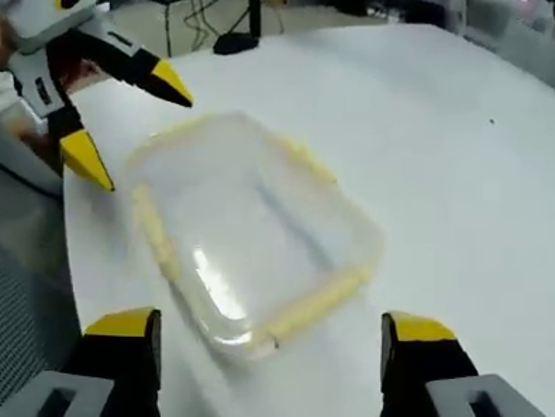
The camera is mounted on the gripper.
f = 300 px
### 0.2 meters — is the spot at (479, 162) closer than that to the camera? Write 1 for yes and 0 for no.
0

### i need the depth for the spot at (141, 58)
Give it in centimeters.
Depth: 20.4 centimeters.

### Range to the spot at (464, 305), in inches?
Looks like 7.7 inches.

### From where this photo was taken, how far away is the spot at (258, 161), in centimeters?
That's 30.3 centimeters.

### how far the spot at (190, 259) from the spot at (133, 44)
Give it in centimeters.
About 18.7 centimeters, straight-line.

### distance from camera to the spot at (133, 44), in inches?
It's 7.9 inches away.

